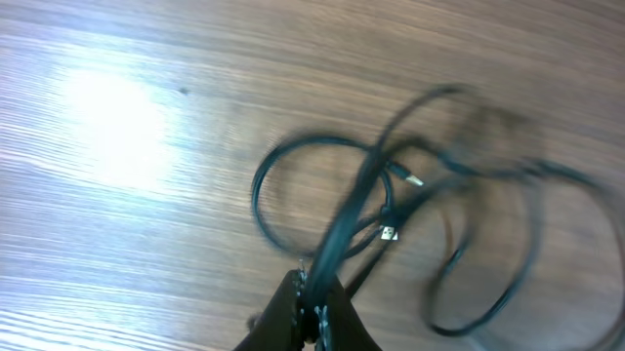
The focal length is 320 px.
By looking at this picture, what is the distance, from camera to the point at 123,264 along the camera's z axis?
0.927 feet

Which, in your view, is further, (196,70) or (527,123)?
(527,123)

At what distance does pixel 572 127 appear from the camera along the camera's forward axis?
0.33 metres

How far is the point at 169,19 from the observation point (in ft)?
0.98

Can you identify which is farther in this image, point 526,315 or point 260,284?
point 526,315

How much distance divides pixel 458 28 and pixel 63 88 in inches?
15.22

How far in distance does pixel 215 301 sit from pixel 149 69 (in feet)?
0.73

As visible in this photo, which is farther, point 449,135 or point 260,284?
point 449,135

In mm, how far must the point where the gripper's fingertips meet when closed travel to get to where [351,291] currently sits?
220

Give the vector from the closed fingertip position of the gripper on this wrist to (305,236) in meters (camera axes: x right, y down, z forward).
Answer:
(-0.007, 0.023, 0.203)

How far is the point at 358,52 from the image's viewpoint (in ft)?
1.03

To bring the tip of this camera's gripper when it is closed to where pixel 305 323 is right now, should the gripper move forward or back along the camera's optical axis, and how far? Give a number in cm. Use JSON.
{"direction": "back", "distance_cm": 2.0}

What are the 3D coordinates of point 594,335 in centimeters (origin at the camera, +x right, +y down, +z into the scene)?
(28.4, 16.1, 31.7)

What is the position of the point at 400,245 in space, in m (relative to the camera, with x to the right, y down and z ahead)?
(0.085, 0.066, 0.305)

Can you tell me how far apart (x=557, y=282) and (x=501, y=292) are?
61mm

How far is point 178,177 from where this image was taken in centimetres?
29.1

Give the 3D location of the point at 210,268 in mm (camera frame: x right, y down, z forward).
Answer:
(-94, 84, 289)

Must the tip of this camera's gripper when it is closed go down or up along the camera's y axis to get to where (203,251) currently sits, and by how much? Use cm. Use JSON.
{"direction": "down", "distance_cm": 3.5}

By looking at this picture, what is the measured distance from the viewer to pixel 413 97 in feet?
1.03

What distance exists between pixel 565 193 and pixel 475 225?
0.10 meters

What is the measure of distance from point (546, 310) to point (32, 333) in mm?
480

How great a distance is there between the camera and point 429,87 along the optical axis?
31.7 cm

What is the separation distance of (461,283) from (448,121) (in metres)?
0.16

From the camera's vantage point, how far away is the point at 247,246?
293mm

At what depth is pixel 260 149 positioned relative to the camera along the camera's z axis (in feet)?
0.98
